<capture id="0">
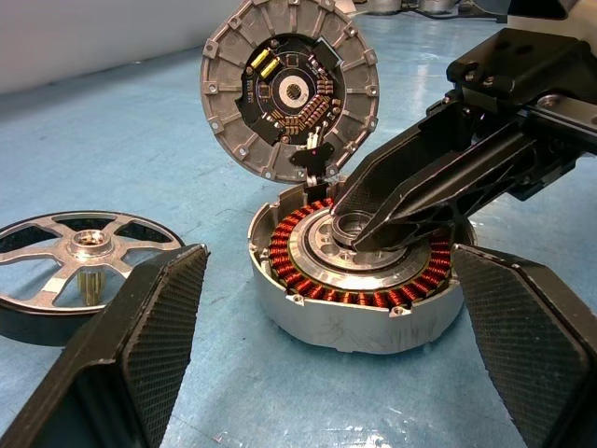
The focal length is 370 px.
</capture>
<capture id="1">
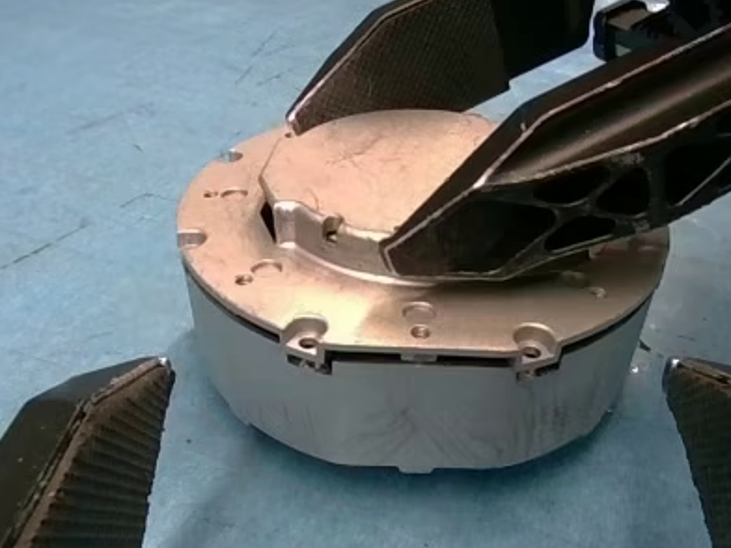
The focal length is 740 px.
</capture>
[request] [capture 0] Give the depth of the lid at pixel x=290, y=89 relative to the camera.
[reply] ~18.4 cm.
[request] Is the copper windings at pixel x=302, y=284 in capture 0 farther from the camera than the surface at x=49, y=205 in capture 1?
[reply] No.
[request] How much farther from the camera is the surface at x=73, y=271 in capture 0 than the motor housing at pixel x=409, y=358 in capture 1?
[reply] 3.4 cm.
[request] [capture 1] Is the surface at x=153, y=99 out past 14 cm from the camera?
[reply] Yes.
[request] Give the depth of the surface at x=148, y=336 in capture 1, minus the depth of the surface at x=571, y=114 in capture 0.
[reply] 5.3 cm.
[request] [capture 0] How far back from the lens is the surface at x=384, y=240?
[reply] ~14.2 cm.
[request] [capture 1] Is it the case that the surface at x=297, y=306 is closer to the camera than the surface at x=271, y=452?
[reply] Yes.
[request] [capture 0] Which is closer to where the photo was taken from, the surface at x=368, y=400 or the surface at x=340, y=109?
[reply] The surface at x=368, y=400.
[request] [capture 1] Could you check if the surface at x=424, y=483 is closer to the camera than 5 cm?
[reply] No.
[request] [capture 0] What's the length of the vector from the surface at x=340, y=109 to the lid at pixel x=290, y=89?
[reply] ~2.8 cm.
